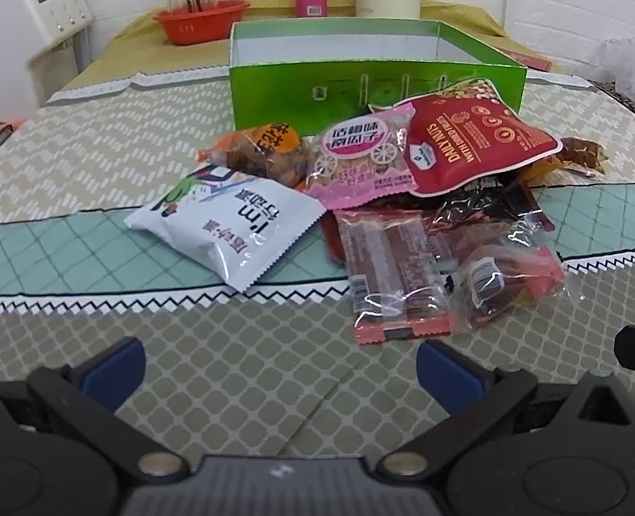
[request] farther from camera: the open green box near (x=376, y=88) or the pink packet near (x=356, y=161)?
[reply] The open green box
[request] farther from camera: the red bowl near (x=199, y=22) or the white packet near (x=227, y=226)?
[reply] The red bowl
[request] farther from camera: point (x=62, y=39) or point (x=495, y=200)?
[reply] Point (x=62, y=39)
